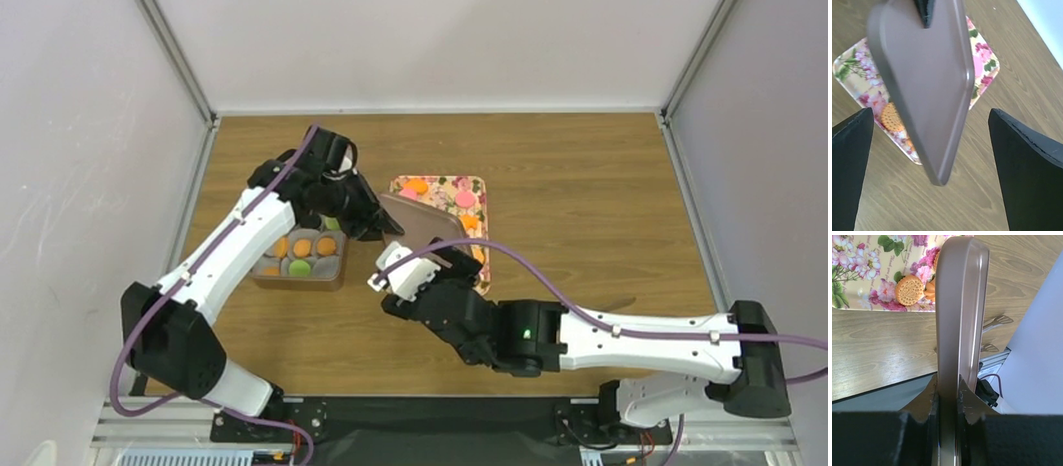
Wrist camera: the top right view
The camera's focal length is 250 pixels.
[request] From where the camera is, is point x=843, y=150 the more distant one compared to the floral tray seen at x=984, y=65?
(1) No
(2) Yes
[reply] 1
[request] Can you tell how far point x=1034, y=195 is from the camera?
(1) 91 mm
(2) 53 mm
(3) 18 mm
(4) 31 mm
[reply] 1
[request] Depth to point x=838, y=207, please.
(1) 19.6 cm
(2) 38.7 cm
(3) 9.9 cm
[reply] 3
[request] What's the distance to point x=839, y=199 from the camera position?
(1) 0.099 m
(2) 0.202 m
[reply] 1
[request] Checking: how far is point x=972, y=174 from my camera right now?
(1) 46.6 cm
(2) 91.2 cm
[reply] 1
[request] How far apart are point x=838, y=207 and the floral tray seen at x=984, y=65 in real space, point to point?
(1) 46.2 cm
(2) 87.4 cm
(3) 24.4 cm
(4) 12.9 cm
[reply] 1
